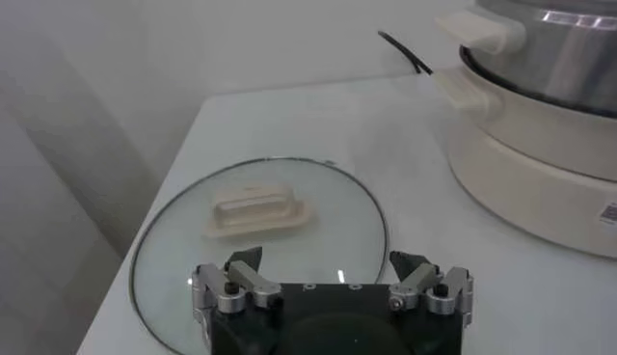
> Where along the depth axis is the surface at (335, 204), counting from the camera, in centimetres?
39.7 cm.
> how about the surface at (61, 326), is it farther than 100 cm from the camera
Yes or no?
No.
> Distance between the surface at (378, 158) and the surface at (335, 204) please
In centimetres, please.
12.0 cm.
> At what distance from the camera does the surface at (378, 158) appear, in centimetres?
47.1 cm.
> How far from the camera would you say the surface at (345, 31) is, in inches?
24.2 in.
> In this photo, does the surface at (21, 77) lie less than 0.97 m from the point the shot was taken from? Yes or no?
Yes.
